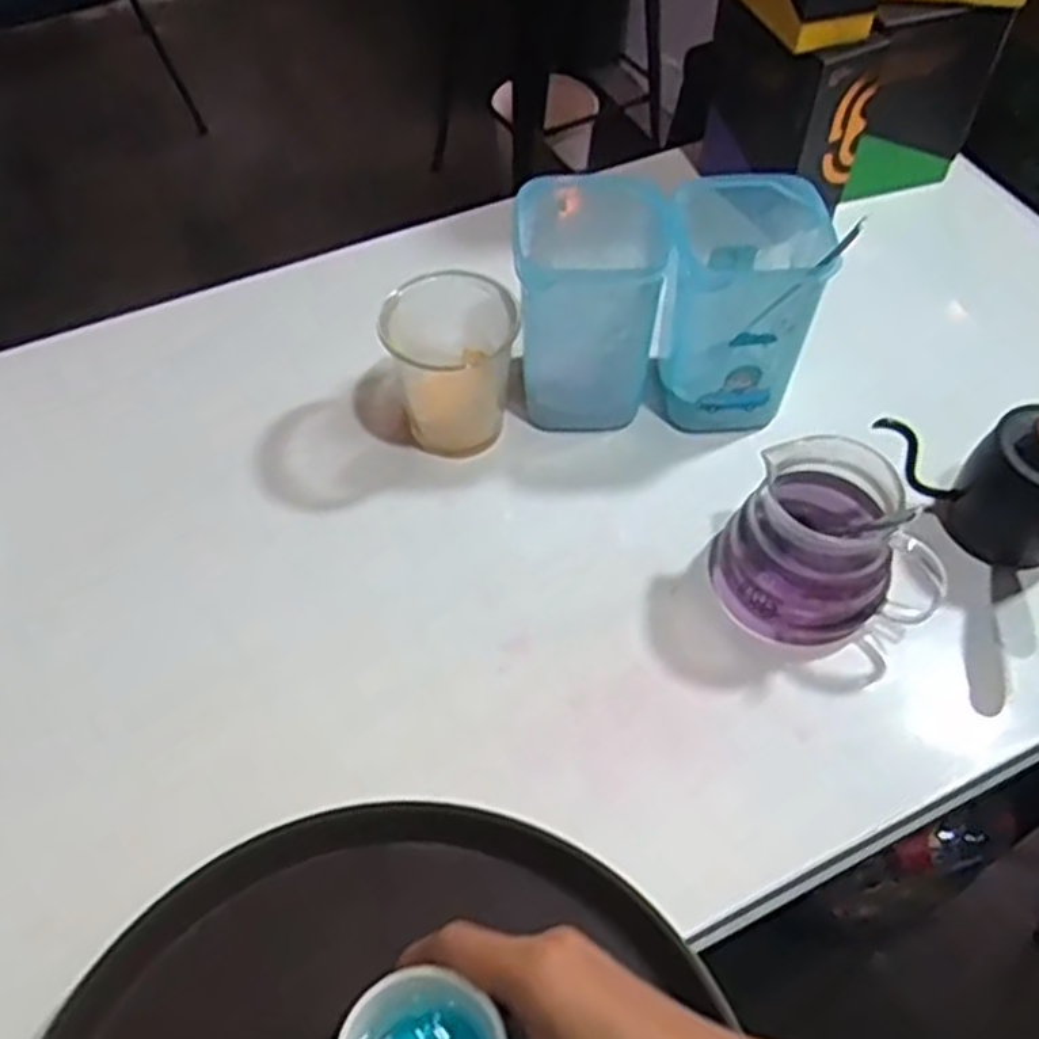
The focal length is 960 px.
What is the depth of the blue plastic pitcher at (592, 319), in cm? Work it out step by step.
Edges: (592, 173), (592, 432)
Actual span ≈ 17.9 cm
Span in the image = 432 - 173 = 259 px
Depth = focal length · actual span / span in the image = 960 · 17.9 / 259 = 66.3 cm
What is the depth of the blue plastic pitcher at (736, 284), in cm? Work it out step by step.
Edges: (762, 175), (736, 432)
Actual span ≈ 17.8 cm
Span in the image = √((762 - 736)² + (432 - 175)²) = 258 px
Depth = focal length · actual span / span in the image = 960 · 17.8 / 258 = 66.2 cm
